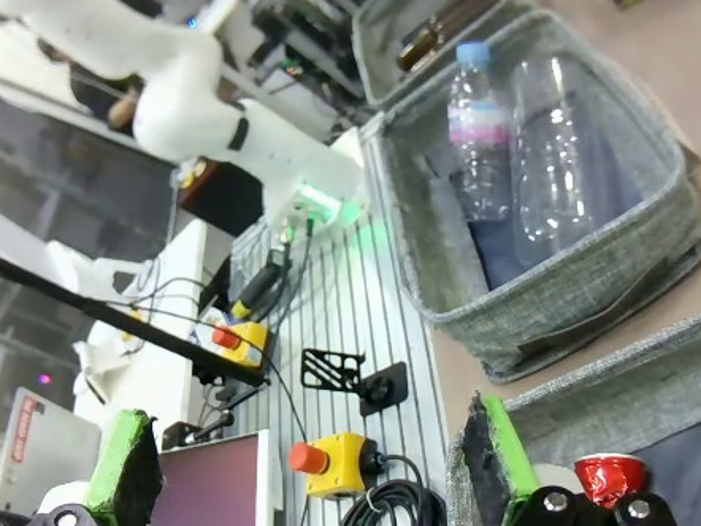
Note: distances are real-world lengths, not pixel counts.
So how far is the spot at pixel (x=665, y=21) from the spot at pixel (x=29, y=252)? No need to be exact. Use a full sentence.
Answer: The 3D distance between the spot at pixel (x=665, y=21) and the spot at pixel (x=29, y=252) comes to 115 cm.
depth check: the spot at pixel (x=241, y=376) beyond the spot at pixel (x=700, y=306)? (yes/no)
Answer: yes
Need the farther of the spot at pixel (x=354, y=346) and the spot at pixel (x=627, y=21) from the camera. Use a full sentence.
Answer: Of the spot at pixel (x=354, y=346) and the spot at pixel (x=627, y=21), the more distant from the viewpoint is the spot at pixel (x=354, y=346).
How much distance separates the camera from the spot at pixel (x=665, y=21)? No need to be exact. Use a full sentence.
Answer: From the viewpoint of this photo, the spot at pixel (x=665, y=21) is 49 cm away.
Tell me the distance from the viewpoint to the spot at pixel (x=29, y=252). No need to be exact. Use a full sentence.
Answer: From the lens, the spot at pixel (x=29, y=252) is about 105 cm away.
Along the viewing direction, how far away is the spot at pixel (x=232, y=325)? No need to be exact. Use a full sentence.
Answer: The image puts the spot at pixel (x=232, y=325) at a depth of 109 cm.
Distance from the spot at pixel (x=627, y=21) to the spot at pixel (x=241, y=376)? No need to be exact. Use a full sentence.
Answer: The spot at pixel (x=627, y=21) lies at a distance from the spot at pixel (x=241, y=376) of about 69 cm.
